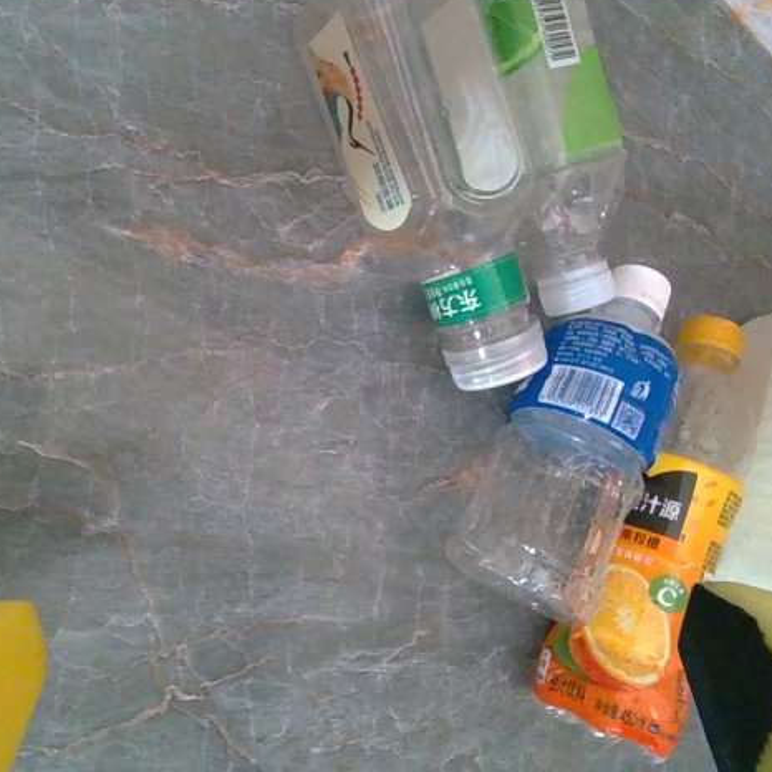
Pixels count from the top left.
[request] If you crop this photo a little at a time from the bottom edge, which of the orange juice bottle at (612, 671) or the blue-labelled bottle at (560, 486) gets cut off first?
A: the orange juice bottle
B: the blue-labelled bottle
[reply] A: the orange juice bottle
[request] Suppose a sheet of paper hides the photo's left half. Would most of the orange juice bottle at (612, 671) be hidden?
A: yes
B: no
[reply] B: no
